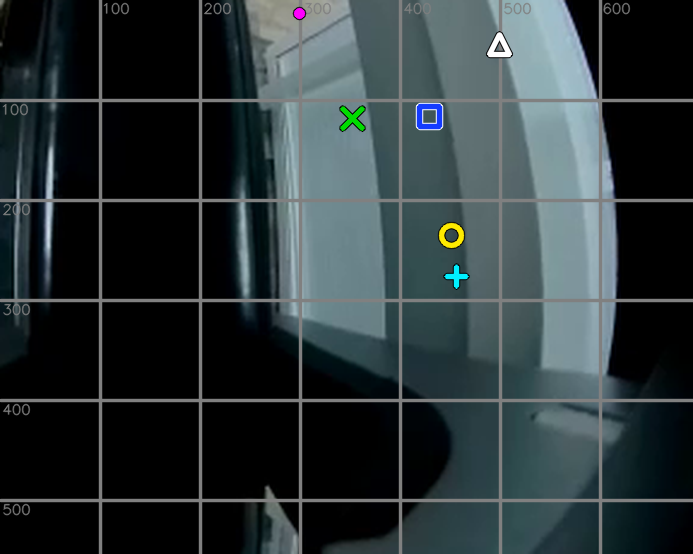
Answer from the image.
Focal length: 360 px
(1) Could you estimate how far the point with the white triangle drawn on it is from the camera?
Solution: About 10.3 centimeters.
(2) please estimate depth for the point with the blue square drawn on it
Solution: About 12.8 centimeters.
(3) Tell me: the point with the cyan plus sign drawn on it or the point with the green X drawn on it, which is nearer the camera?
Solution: The point with the cyan plus sign drawn on it.
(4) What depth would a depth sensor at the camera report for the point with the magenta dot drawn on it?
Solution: About 106.6 centimeters.
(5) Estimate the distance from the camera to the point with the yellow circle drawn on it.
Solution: About 13.0 centimeters.
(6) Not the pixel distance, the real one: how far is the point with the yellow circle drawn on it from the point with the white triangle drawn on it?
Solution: About 6.1 centimeters.
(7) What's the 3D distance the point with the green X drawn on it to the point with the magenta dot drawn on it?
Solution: About 58.7 centimeters.
